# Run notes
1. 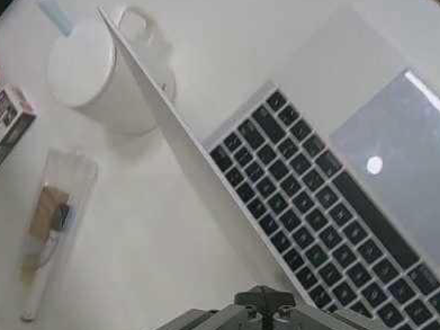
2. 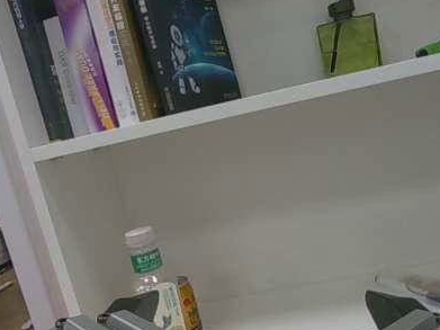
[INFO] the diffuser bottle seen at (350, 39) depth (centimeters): 67.9
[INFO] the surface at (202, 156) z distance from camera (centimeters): 77.8
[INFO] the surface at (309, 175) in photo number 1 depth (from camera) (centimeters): 37.5
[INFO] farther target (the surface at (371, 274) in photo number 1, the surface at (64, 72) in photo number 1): surface at (64, 72) in photo number 1
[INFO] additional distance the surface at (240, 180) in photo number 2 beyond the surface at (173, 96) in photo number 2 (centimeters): 19.2
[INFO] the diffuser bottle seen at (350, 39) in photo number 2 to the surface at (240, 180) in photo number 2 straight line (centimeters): 28.9
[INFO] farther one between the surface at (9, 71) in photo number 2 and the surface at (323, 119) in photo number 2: surface at (323, 119) in photo number 2
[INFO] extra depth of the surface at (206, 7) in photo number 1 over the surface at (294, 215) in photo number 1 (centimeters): 10.1
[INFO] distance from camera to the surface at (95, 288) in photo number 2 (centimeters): 64.8
